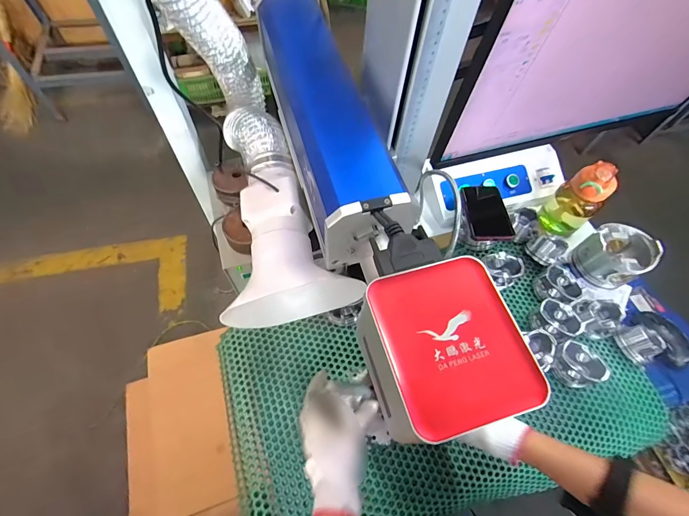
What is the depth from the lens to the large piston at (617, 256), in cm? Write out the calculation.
Opposite edges: (569, 254), (662, 254)
True size across the view ≈ 18.6 cm
Size in the image = 662 - 569 = 93 px
Focal length ≈ 350 px
Distance = focal length * true size / size in the image = 350 * 18.6 / 93 = 70.0 cm
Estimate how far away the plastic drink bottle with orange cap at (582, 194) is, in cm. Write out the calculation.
Opposite edges: (613, 164), (545, 231)
True size across the view ≈ 20.3 cm
Size in the image = sqrt((613 - 545)^2 + (231 - 164)^2) = 95 px
Distance = focal length * true size / size in the image = 350 * 20.3 / 95 = 74.8 cm
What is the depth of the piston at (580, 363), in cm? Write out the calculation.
Opposite edges: (551, 370), (609, 370)
True size across the view ≈ 9.8 cm
Size in the image = 609 - 551 = 58 px
Distance = focal length * true size / size in the image = 350 * 9.8 / 58 = 59.1 cm
